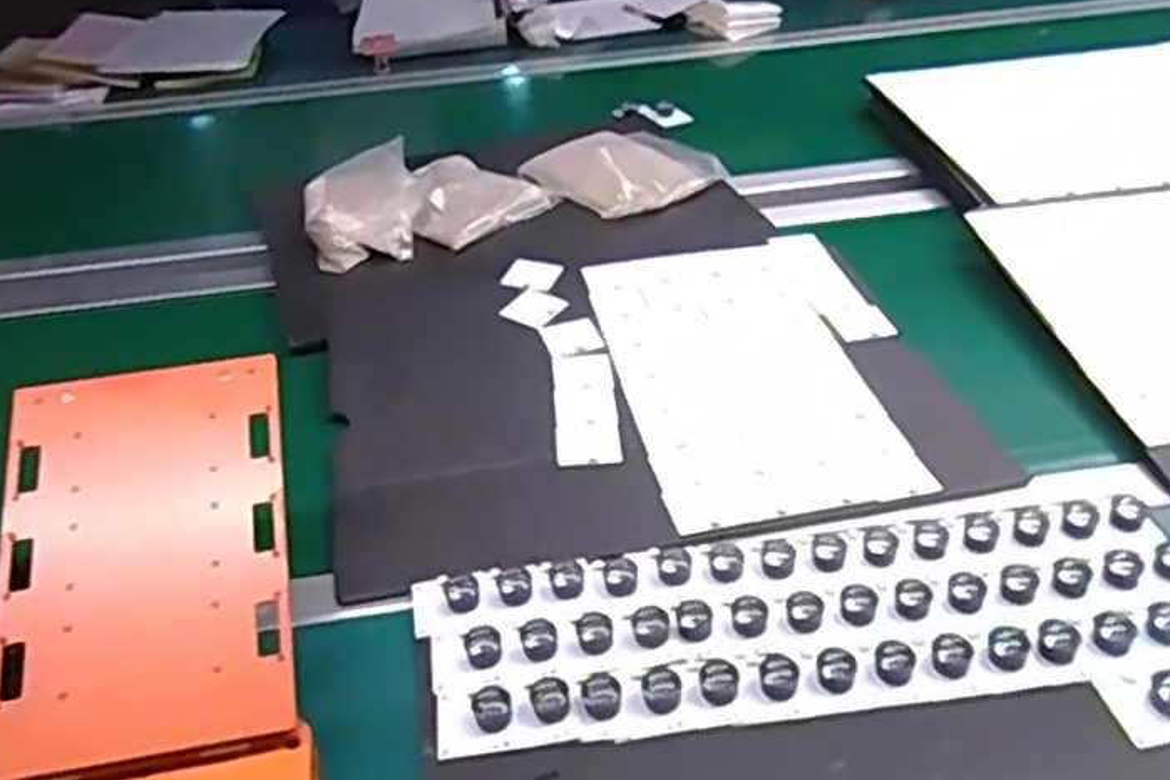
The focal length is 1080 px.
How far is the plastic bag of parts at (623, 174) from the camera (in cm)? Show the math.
Edge pixels: (517, 171), (728, 176)
True size ≈ 23.1 cm
Size in the image = sqrt((728 - 517)^2 + (176 - 171)^2) = 211 px
Distance = focal length * true size / size in the image = 1080 * 23.1 / 211 = 118.2 cm
